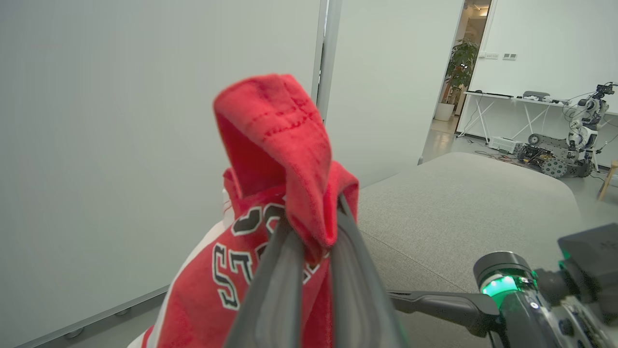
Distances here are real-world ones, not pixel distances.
Measure how far point column 101, row 147 and point column 127, row 209 are from each other. No need to be exact. Write numbers in words.

fourteen centimetres

Measure how far point column 439, row 208 and point column 397, row 260 are from each other. No need to be exact. Write numbers in words.

twenty centimetres

Measure how far point column 51, row 132 and point column 428, row 47 are from each other. No need to be exact. Write numbers in words.

one hundred thirty-seven centimetres

